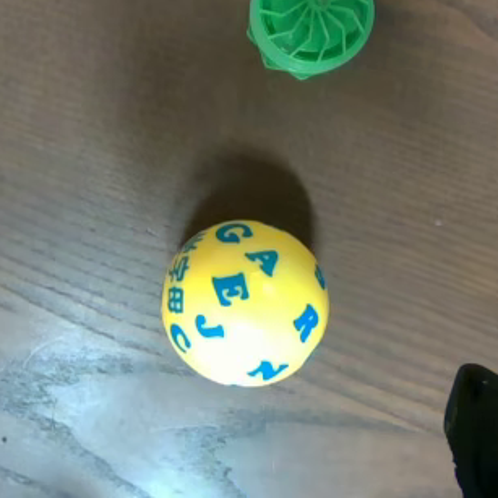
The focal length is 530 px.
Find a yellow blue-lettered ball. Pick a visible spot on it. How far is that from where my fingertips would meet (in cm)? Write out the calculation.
Where the fingertips would meet: at (183, 393), depth ≈ 9.5 cm
Yellow blue-lettered ball: at (244, 284), depth ≈ 18.4 cm
Ahead = object depth - fingertip depth = 18.4 - 9.5 = 8.9 cm
Right of the fingertips ≈ 2.0 cm
Down from the fingertips ≈ -0.7 cm
Straight-line distance = √(ahead² + right² + down²) = √(8.9² + 2.0² + (-0.7)²) = 9.1 cm
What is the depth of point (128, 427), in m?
0.25
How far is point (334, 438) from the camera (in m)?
0.25
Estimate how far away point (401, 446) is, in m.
0.25
